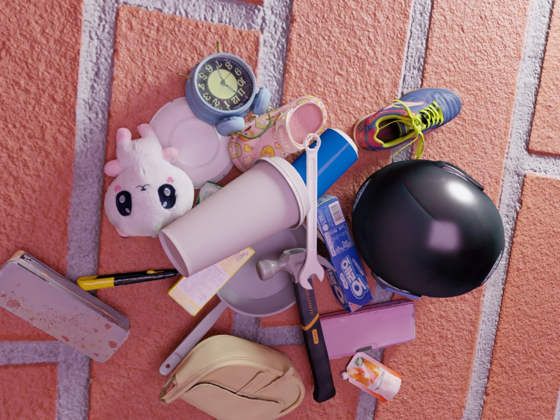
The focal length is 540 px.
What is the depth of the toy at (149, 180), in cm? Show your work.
Opposite edges: (147, 123), (147, 237)
Physical size across the line of sight ≈ 18.0 cm
Size in the image = 237 - 123 = 114 px
Distance = focal length × physical size / size in the image = 540 × 18.0 / 114 = 85.3 cm
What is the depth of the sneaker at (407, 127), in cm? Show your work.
Opposite edges: (361, 148), (457, 95)
Physical size across the line of sight ≈ 20.8 cm
Size in the image = √((457 - 361)² + (148 - 95)²) = 110 px
Distance = focal length × physical size / size in the image = 540 × 20.8 / 110 = 102.1 cm
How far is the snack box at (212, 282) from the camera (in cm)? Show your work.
Opposite edges: (249, 247), (187, 312)
Physical size across the line of sight ≈ 15.1 cm
Size in the image = √((249 - 187)² + (312 - 247)²) = 90 px
Distance = focal length × physical size / size in the image = 540 × 15.1 / 90 = 90.6 cm
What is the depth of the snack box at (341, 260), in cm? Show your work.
Opposite edges: (318, 198), (359, 308)
Physical size across the line of sight ≈ 22.3 cm
Size in the image = √((359 - 318)² + (308 - 198)²) = 117 px
Distance = focal length × physical size / size in the image = 540 × 22.3 / 117 = 102.9 cm
